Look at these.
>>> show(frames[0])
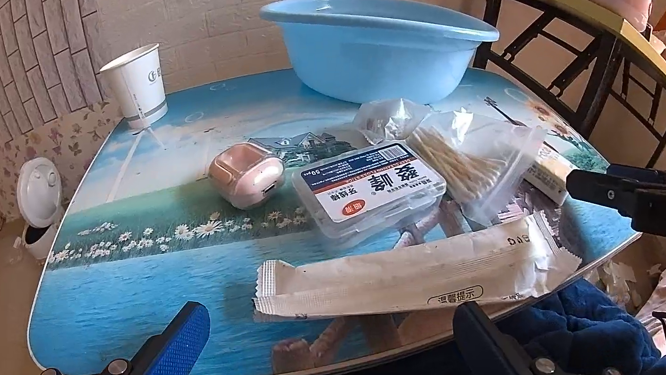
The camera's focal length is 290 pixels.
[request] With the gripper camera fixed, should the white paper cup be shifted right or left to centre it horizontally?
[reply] Right
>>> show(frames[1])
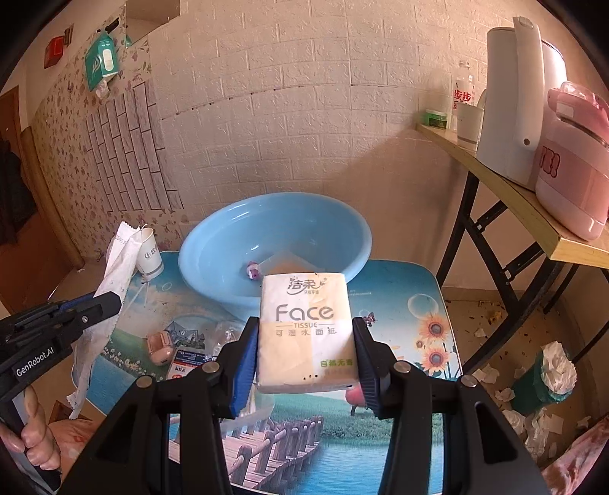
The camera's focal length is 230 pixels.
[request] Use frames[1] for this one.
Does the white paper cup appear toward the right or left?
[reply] Right
